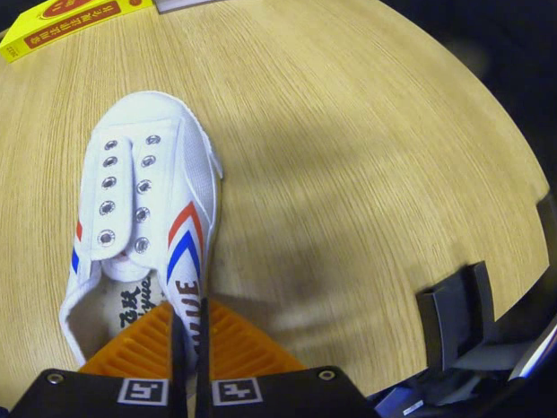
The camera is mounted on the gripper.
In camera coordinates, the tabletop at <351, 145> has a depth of 21.7 centimetres.
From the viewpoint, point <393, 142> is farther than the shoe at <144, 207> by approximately 7.8 centimetres.
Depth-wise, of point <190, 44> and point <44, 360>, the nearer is point <44, 360>.
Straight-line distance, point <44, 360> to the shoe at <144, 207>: 16.7 centimetres.
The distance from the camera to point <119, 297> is 14.0 centimetres.
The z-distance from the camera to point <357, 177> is 20.8 centimetres.
